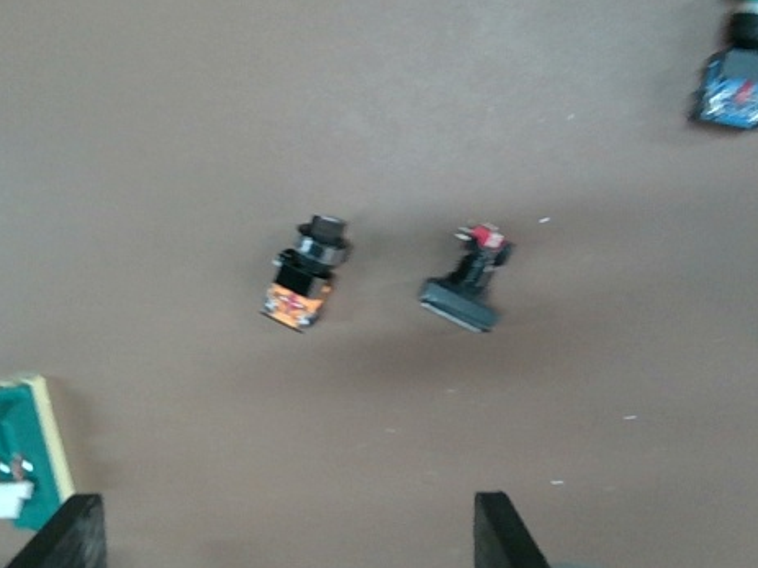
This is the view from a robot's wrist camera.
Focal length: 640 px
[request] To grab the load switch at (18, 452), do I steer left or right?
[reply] left
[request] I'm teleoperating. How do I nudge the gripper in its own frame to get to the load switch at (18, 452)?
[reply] 0.224 metres to the left, 0.104 metres down and 0.306 metres forward
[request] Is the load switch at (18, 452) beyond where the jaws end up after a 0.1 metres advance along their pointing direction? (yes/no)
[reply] yes
